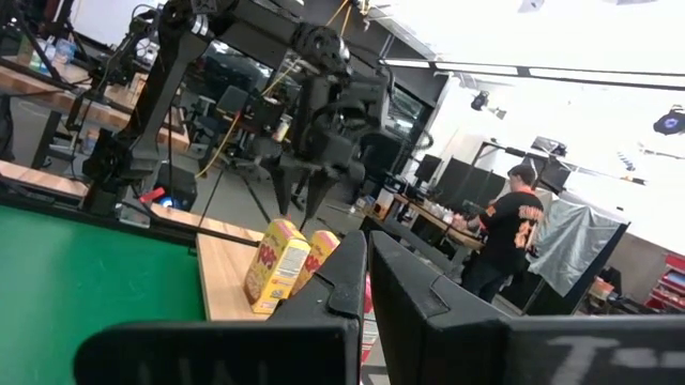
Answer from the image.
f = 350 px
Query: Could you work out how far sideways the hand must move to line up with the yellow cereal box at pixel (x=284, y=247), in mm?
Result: 91 mm left, more or less.
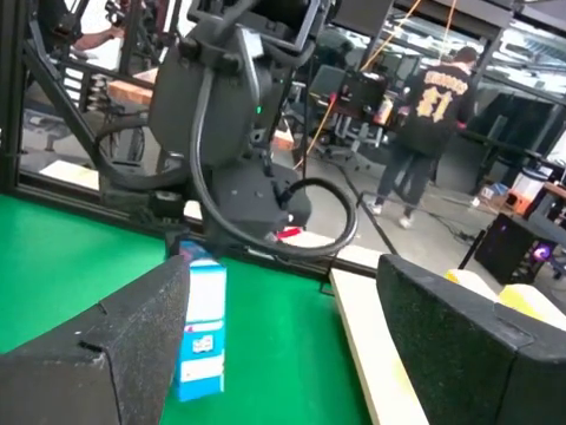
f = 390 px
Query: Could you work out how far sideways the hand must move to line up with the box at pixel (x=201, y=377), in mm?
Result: 61 mm left, more or less.
